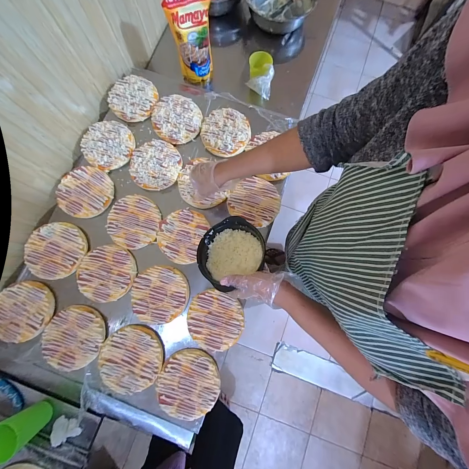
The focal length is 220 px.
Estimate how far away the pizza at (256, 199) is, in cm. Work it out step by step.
Opposite edges: (229, 190), (277, 214)
Real size ≈ 15.4 cm
Size in the image = √((277 - 229)² + (214 - 190)²) = 54 px
Depth = focal length · real size / size in the image = 220 · 15.4 / 54 = 62.7 cm
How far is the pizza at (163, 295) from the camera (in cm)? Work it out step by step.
Opposite edges: (130, 294), (189, 294)
Real size ≈ 15.7 cm
Size in the image = 189 - 130 = 59 px
Depth = focal length · real size / size in the image = 220 · 15.7 / 59 = 58.5 cm
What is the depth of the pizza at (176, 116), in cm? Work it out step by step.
Opposite edges: (150, 119), (203, 119)
Real size ≈ 15.8 cm
Size in the image = 203 - 150 = 53 px
Depth = focal length · real size / size in the image = 220 · 15.8 / 53 = 65.6 cm
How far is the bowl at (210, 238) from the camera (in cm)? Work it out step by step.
Opposite edges: (201, 273), (260, 232)
Real size ≈ 15.6 cm
Size in the image = √((260 - 201)² + (273 - 232)²) = 72 px
Depth = focal length · real size / size in the image = 220 · 15.6 / 72 = 47.7 cm
